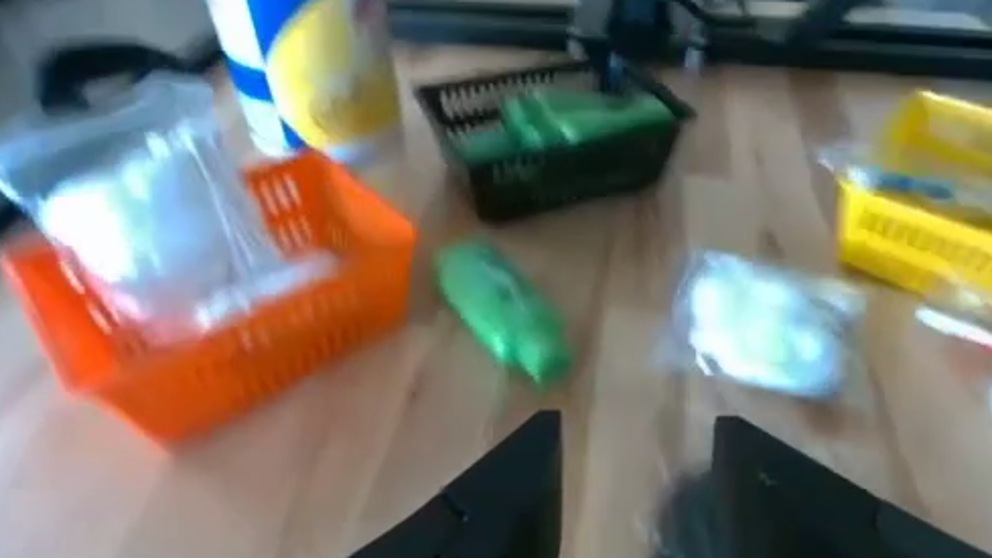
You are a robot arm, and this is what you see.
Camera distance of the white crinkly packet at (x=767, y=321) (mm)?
317 millimetres
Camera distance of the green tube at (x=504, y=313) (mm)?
315 millimetres
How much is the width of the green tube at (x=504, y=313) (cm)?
4.0 centimetres
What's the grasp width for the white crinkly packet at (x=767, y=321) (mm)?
87 millimetres
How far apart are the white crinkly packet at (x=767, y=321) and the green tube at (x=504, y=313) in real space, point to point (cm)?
12.7 centimetres
